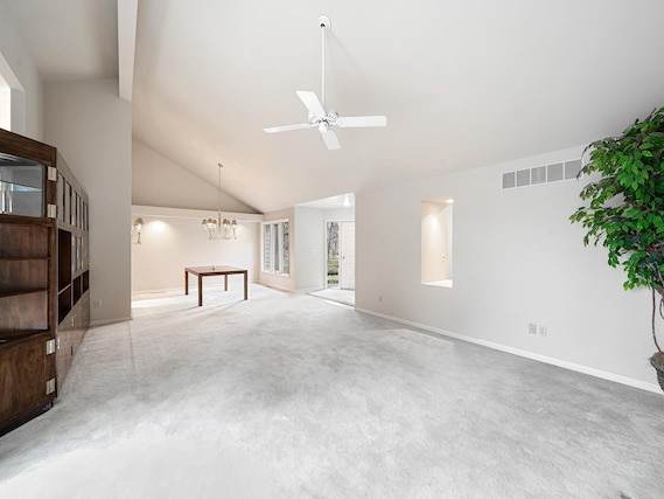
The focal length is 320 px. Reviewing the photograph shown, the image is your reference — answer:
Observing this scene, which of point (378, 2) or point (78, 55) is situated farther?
point (78, 55)

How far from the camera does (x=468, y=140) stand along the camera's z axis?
12.3 ft

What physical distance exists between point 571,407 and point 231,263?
8.72 meters

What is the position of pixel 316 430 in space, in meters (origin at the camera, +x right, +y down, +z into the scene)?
(-0.10, 1.26, 2.25)

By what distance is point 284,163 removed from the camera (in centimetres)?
604

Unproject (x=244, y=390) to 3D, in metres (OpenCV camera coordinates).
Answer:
(-0.78, 1.26, 2.88)

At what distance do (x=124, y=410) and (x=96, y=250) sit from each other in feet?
11.8

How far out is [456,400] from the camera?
8.78 ft

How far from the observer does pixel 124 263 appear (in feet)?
17.6

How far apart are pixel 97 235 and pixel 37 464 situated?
13.5ft

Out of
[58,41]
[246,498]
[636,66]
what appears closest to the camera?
[246,498]

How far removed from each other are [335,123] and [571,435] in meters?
2.82

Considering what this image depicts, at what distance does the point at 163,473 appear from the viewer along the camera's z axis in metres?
1.82

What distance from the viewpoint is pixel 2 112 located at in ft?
14.4

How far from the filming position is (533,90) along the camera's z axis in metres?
2.85

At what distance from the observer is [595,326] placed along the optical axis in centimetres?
318

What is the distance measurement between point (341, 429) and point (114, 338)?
149 inches

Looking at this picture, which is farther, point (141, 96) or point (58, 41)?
point (141, 96)

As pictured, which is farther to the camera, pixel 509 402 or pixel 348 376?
pixel 348 376

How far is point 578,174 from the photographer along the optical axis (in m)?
3.04

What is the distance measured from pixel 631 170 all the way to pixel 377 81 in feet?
7.50

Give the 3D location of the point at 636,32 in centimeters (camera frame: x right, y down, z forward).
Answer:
(210, -149, 218)

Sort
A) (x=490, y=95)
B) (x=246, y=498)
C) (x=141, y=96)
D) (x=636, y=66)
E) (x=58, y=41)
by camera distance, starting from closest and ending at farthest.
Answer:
1. (x=246, y=498)
2. (x=636, y=66)
3. (x=490, y=95)
4. (x=58, y=41)
5. (x=141, y=96)
